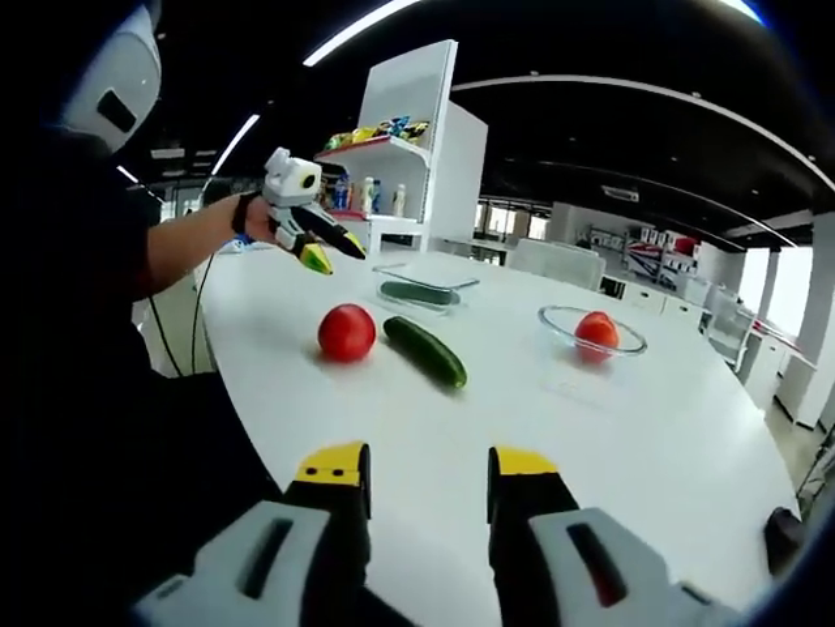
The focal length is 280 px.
To get to the bowl at (566, 316), must the red tomato at (346, 329) move right or left in the picture? -> right
Is the 0.8 inches opening of the gripper wide enough for the dark green cucumber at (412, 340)? -> no
Keeping the bowl at (566, 316) where it is, which way must the dark green cucumber be moved to reach it, right or left? -> right
